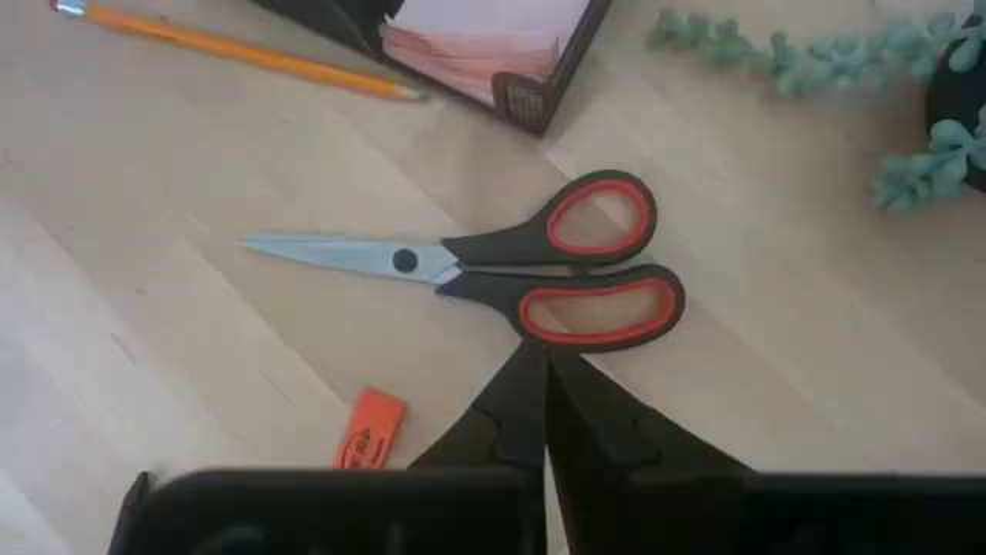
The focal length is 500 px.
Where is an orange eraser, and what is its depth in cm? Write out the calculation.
Position in the image: (378, 410)
Endpoints: (347, 425), (390, 442)
Span in the image = √((390 - 347)² + (442 - 425)²) = 46 px
Actual span ≈ 2.1 cm
Depth = focal length × actual span / span in the image = 500 × 2.1 / 46 = 22.8 cm
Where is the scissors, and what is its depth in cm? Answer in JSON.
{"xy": [459, 262], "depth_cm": 22.0}
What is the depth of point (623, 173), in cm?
21.1
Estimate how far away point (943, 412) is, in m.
0.20
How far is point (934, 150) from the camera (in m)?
0.17
